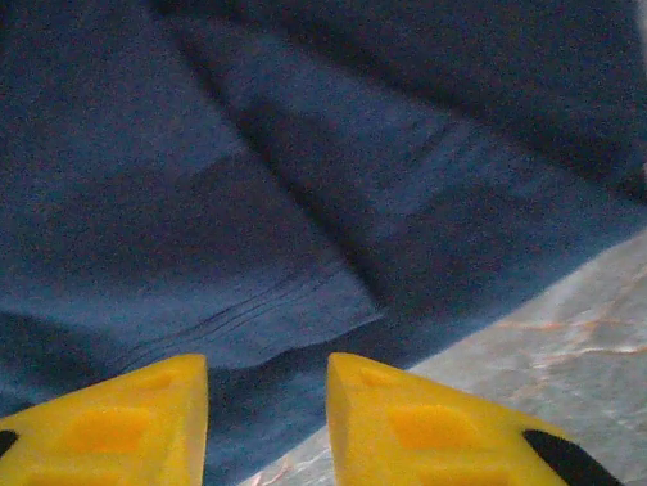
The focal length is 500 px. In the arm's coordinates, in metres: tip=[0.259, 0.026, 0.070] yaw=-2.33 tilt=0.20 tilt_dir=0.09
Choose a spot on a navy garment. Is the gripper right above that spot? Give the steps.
Navy garment: pixel (254, 127)
Spot straight below the gripper: (291, 276)
Gap right in the image ≈ -0.012 m
Gap up in the image ≈ 0.036 m
Image right, in the arm's axes = (cos(yaw), sin(yaw)) = (cos(-2.33), sin(-2.33)) = (-0.688, -0.725)
Image up, in the arm's axes = (-sin(yaw), cos(yaw)) = (0.725, -0.688)
Move = gap right * image right + gap up * image up = -0.012 * (-0.688, -0.725) + 0.036 * (0.725, -0.688) = (0.034, -0.016) m
Target = tip + move = (0.259, 0.026) + (0.034, -0.016) = (0.293, 0.010) m
Length of the move = sqrt(0.034^2 + (-0.016)^2) = 0.038 m
Lined up (within 0.02 m)? 0.038 >= 0.02, so no
